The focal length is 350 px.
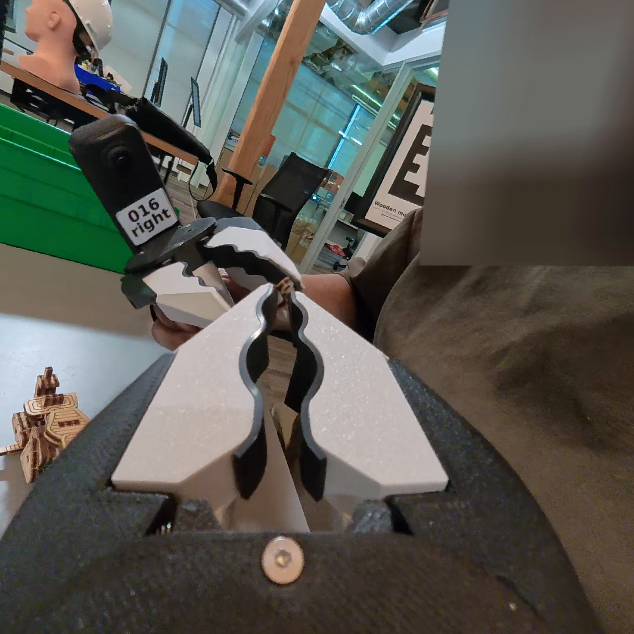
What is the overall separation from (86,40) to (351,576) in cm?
183.0

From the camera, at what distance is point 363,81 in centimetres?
479.5

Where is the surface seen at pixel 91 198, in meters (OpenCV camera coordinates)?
(-0.234, -0.121, 0.340)

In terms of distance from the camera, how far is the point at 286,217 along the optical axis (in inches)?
87.46

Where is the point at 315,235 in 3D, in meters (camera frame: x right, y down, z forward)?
(-0.048, -0.948, 4.110)

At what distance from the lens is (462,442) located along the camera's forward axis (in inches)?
2.92

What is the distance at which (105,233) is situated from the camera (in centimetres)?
36.5

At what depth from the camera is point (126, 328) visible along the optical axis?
0.312m

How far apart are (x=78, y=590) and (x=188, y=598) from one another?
0.59 inches

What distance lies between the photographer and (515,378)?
230 mm

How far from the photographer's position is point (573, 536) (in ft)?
0.556

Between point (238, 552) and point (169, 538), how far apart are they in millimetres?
11

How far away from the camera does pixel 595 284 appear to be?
0.222 meters

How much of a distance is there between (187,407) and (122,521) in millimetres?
26

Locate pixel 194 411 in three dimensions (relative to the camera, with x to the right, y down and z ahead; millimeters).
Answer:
(-28, 22, 76)

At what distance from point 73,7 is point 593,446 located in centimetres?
179.5

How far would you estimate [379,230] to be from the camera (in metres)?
0.803

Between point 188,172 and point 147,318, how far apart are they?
147.0 centimetres
